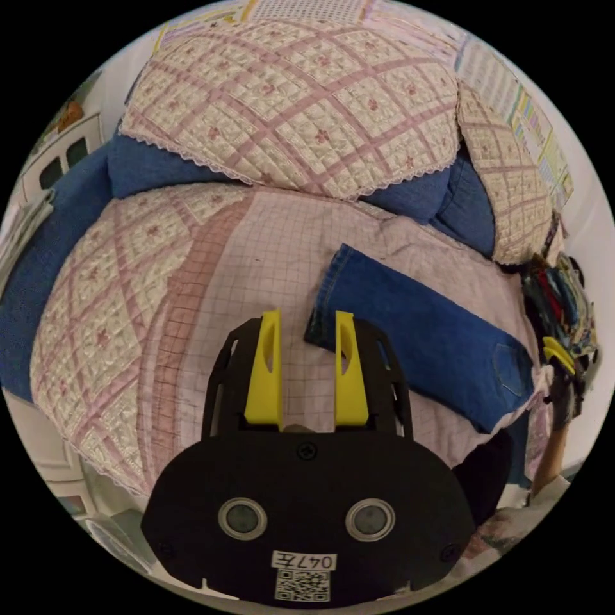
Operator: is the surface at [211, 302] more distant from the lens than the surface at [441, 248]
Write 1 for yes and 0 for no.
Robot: 0
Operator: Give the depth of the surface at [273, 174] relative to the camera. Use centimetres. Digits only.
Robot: 35.4
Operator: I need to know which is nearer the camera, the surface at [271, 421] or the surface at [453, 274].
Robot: surface at [271, 421]
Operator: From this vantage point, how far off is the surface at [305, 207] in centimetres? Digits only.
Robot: 38.2
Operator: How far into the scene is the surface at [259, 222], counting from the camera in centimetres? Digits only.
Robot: 32.7
